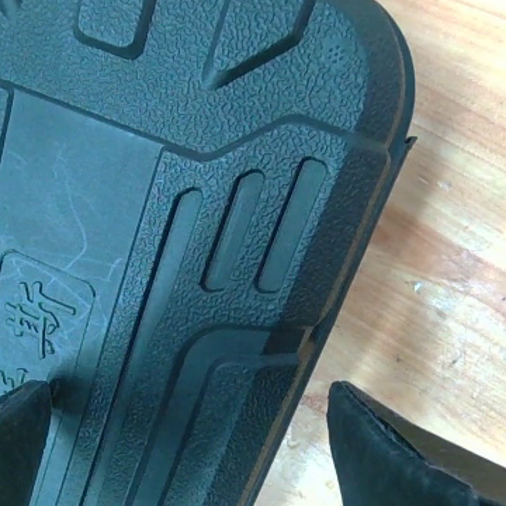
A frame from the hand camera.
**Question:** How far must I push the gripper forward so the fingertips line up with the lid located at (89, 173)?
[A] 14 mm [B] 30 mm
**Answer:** [B]

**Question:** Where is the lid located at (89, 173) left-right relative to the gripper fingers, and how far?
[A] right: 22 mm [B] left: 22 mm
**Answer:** [B]

